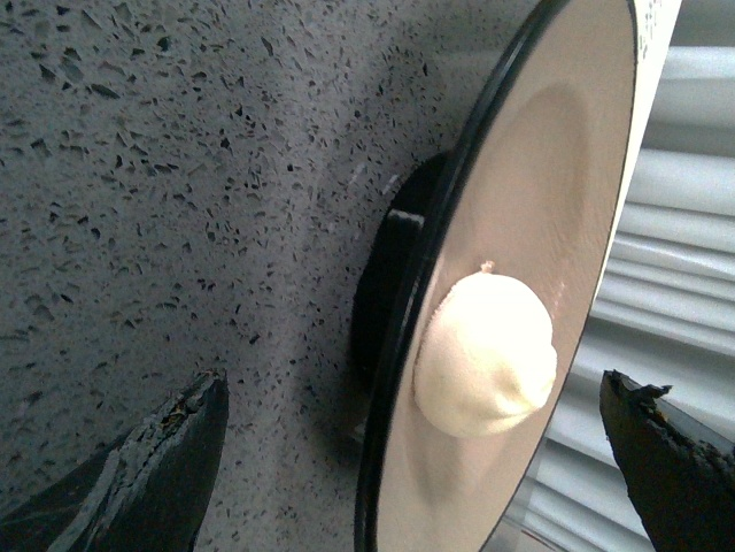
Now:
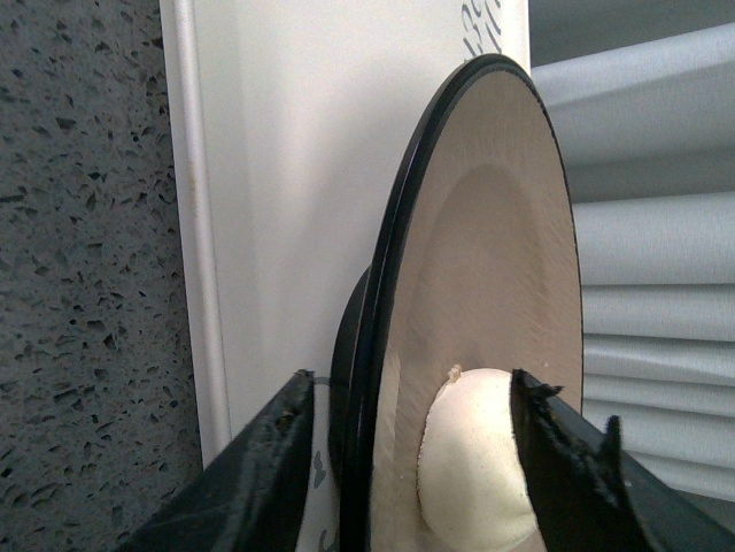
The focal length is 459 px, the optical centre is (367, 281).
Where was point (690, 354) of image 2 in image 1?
[708, 260]
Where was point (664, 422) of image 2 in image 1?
[677, 299]
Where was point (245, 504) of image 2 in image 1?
on the gripper
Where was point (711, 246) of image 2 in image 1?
out of view
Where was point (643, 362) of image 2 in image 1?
[677, 260]
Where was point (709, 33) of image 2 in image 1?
out of view
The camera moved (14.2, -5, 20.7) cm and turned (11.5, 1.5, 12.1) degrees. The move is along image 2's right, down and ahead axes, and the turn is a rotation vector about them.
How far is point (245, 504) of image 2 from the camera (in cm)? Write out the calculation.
Same point in image 1: it moves with the camera, so can't triangulate
Depth ~ 6.2 cm
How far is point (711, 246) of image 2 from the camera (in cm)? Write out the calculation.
Same point in image 1: out of view, so can't triangulate
Depth ~ 29.2 cm
